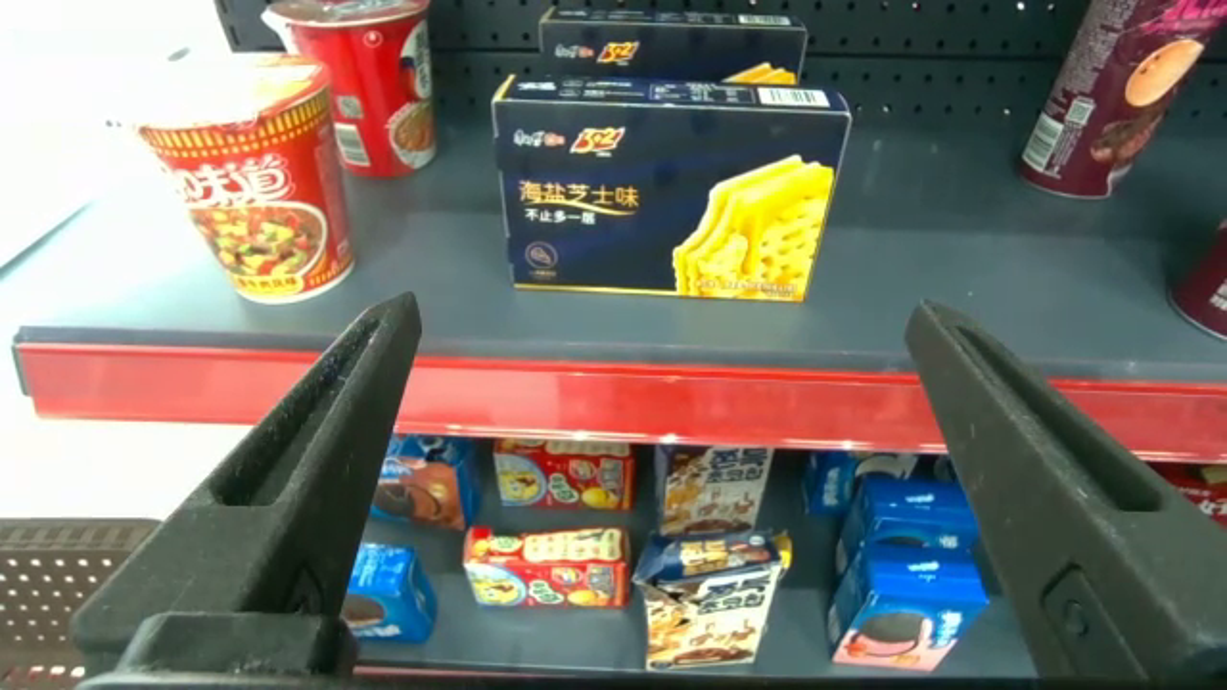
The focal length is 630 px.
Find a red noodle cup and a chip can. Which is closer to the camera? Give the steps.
Red noodle cup: at (236, 133), depth ≈ 24.8 cm
Chip can: at (1143, 37), depth ≈ 33.4 cm
Comparison: 24.8 < 33.4
Answer: red noodle cup
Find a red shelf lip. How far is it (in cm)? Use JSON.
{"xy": [620, 401], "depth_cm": 28.0}
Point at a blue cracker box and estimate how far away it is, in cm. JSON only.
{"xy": [909, 602], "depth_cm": 47.5}
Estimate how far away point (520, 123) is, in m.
0.26
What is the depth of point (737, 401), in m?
0.28
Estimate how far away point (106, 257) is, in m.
0.34
